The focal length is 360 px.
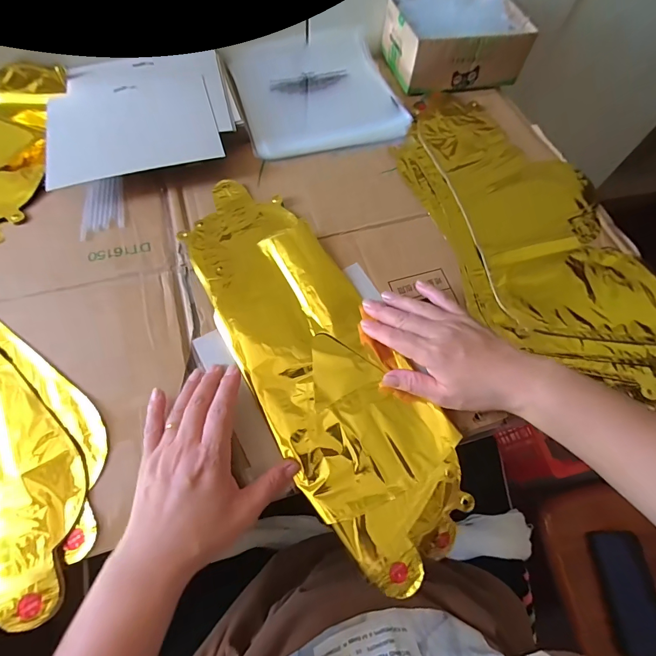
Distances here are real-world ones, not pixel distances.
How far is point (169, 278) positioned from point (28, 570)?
0.266m

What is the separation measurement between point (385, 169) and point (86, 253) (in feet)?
1.199

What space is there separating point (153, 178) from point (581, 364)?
0.528 m

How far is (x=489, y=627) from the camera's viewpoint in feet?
1.092

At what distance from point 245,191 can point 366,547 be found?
15.83 inches

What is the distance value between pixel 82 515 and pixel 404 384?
28.5cm

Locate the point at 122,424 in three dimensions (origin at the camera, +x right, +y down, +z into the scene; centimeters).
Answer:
(-18.1, 8.6, 32.2)

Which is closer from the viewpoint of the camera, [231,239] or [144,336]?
[144,336]

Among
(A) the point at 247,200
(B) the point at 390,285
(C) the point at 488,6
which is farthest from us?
(C) the point at 488,6

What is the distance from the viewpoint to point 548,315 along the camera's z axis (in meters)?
0.389

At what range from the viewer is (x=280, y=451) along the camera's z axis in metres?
0.320

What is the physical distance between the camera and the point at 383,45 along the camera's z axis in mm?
578

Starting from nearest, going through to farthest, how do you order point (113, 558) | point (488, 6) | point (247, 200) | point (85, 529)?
point (113, 558) → point (85, 529) → point (247, 200) → point (488, 6)

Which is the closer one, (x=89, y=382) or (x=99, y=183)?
(x=89, y=382)

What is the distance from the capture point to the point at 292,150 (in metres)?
0.488

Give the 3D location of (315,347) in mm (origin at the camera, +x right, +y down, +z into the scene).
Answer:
(-12, 19, 358)

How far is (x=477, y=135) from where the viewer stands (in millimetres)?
509

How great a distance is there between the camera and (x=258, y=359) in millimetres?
341

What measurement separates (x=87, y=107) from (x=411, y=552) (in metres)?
0.619

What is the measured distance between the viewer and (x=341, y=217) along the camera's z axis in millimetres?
436

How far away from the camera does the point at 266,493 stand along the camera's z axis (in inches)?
11.35

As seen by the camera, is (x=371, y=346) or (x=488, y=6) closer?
(x=371, y=346)

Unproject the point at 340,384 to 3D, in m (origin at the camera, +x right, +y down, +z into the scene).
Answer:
(0.012, 0.054, 0.345)
